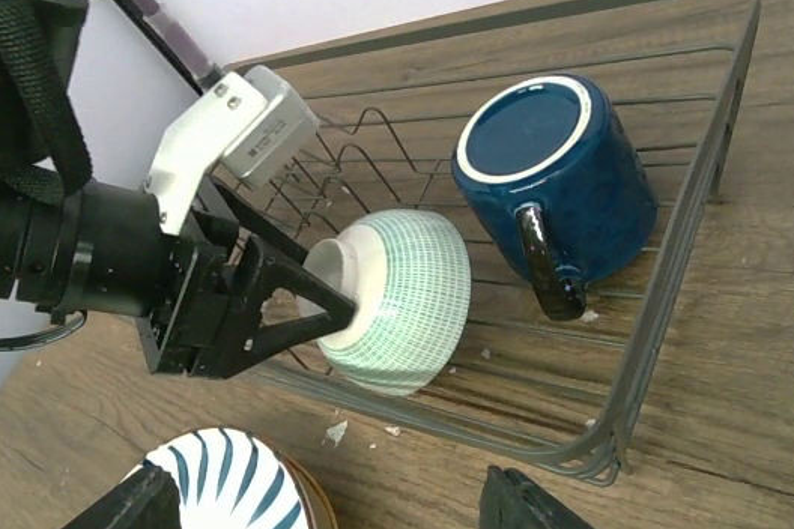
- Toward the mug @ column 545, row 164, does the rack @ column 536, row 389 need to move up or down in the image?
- Up.
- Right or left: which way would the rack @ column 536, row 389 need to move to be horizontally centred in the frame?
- Left.
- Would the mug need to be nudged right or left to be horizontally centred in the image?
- Left.
